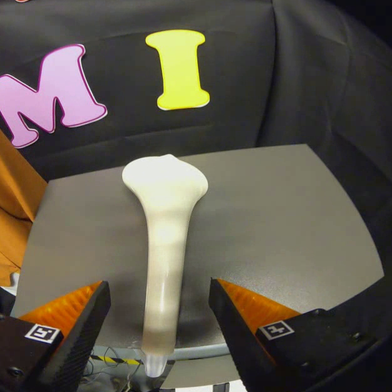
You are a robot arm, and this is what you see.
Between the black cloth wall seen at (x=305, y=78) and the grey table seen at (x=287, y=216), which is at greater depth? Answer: the black cloth wall
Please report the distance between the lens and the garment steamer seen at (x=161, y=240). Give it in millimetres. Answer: about 203 millimetres
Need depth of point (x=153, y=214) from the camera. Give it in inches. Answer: about 8.8 inches
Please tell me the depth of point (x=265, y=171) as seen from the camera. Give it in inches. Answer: about 12.4 inches
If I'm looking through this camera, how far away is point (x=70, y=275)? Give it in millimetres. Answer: about 207 millimetres
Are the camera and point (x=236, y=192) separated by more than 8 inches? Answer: yes
